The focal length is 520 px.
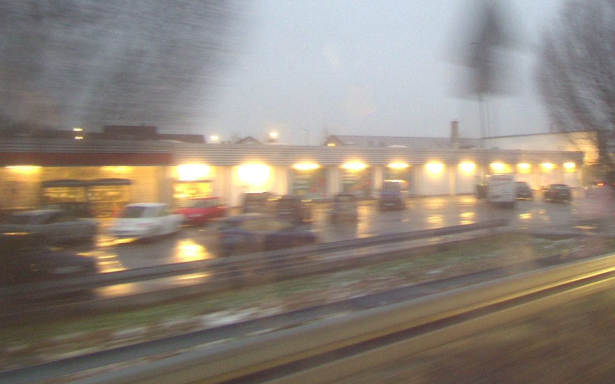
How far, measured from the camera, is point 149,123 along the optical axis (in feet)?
16.8

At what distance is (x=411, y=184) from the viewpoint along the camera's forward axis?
5028 cm

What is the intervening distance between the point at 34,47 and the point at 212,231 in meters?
12.4

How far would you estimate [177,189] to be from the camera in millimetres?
38997

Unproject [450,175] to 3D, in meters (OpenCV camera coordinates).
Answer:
(15.01, -1.57, 53.09)

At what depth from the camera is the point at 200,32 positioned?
5814mm

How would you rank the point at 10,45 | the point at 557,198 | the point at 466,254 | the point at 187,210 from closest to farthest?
the point at 10,45 → the point at 466,254 → the point at 187,210 → the point at 557,198

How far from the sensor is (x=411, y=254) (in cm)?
1803

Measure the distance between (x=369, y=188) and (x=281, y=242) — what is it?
1242 inches

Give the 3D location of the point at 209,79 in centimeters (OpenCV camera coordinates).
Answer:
(-107, -120, 589)

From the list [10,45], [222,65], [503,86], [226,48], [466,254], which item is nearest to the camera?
[503,86]

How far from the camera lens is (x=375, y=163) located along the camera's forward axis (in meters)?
47.8

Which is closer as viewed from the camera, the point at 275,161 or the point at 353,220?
the point at 353,220

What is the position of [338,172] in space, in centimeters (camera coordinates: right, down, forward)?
(279, -169, 4552)

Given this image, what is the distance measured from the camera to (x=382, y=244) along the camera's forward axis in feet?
63.2

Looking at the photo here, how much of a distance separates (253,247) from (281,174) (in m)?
26.9

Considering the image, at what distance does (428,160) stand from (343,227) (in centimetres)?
2738

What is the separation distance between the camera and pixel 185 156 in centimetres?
3857

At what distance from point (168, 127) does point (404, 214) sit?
85.7 feet

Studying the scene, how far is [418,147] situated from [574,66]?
39435 mm

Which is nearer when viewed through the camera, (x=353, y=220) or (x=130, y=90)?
(x=130, y=90)

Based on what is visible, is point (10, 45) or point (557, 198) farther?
point (557, 198)

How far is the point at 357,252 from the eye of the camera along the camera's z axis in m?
17.6
